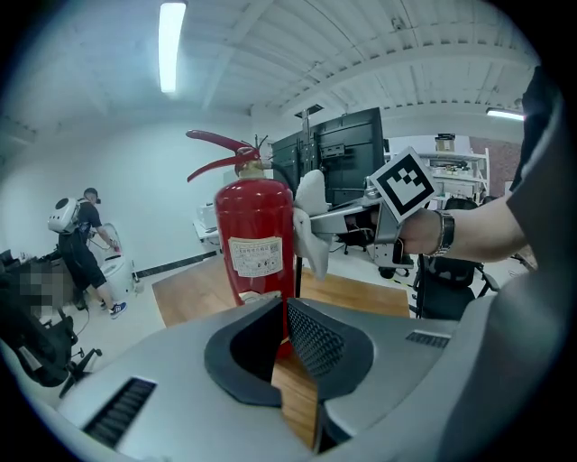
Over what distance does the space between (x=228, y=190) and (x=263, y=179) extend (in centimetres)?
5.2

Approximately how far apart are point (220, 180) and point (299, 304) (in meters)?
2.53

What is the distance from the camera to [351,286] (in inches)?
19.22

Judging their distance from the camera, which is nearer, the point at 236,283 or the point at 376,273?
the point at 236,283

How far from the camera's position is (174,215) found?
1.84 metres

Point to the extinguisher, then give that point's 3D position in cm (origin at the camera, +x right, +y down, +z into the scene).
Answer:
(255,244), at (-3.6, 2.2, 17.2)

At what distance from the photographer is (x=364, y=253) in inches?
83.69

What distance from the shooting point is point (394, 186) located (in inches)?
4.81

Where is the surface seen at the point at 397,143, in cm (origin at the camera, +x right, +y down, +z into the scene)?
(258.9, -191.6, 228.7)

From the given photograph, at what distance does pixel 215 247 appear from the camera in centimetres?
233.5

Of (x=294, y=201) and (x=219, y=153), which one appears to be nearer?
(x=294, y=201)

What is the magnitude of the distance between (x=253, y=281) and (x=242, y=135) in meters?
2.84

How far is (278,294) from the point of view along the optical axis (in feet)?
0.67

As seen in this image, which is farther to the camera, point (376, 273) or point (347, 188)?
point (376, 273)

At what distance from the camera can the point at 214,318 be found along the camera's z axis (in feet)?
0.23

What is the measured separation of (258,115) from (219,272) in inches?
114.04

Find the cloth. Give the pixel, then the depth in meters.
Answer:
(312, 195), 0.219 meters

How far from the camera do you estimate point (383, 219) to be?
14.0 cm

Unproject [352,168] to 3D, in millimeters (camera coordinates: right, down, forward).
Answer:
(488, -414, 861)
